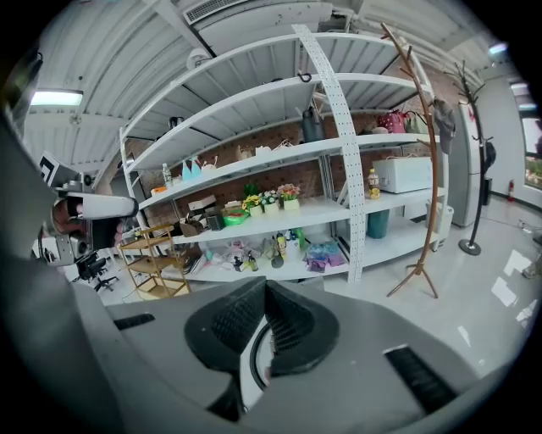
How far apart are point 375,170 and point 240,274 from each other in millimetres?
1501

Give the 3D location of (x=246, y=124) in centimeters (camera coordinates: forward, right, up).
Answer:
(100.8, -20.2, 84.9)

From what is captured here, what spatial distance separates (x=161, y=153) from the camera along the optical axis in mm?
926

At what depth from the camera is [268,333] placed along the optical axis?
673mm

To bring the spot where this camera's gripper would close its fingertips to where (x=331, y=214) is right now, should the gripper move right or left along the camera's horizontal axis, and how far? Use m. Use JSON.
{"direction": "right", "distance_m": 0.397}

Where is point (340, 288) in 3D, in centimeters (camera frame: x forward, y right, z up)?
(85.6, 56.7, -55.4)

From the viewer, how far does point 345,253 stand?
3.429 ft

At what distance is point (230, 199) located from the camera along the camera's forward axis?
1518 millimetres

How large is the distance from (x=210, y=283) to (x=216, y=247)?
54.4 cm

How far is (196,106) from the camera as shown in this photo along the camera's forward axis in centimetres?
99.6

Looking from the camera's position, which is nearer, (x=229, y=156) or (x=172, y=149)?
(x=172, y=149)

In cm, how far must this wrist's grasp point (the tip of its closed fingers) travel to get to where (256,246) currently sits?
139.1

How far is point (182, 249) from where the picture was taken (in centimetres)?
127.9

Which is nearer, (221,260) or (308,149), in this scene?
(308,149)

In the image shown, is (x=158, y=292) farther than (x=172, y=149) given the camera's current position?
Yes

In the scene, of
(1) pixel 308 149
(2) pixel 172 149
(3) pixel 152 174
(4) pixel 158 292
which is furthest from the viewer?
(3) pixel 152 174

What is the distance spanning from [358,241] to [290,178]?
2.945ft

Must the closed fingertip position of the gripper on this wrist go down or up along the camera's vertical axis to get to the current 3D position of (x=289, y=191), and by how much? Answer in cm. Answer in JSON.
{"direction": "up", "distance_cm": 25.3}

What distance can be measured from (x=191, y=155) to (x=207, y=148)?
0.26 m

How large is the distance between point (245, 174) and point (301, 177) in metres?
0.61

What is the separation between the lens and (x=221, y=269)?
118.0cm

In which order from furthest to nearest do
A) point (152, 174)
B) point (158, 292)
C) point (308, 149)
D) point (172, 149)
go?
point (152, 174), point (158, 292), point (172, 149), point (308, 149)

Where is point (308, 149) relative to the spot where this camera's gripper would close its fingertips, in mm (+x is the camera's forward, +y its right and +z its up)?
(539, 230, 430)

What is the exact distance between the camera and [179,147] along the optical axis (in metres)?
1.00

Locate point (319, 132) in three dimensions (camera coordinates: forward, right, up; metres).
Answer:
(0.639, 0.298, 0.495)

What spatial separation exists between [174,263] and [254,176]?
1.20 meters

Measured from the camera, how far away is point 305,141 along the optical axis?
0.72 meters
